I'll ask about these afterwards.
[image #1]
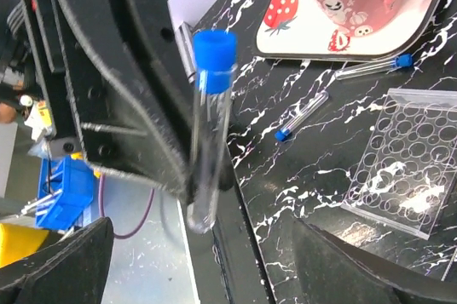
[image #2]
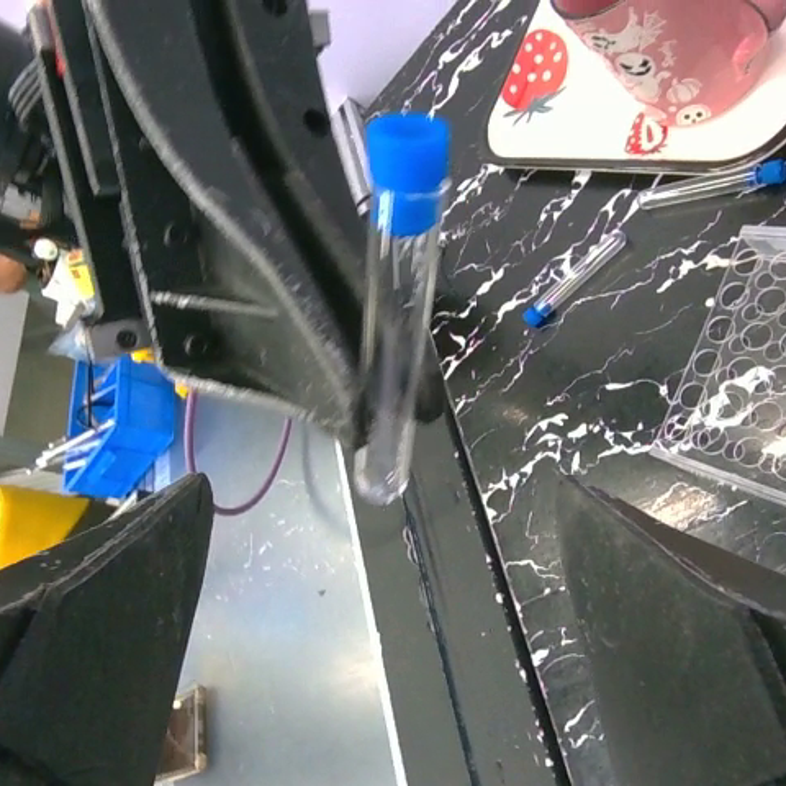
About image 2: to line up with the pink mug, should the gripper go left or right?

right

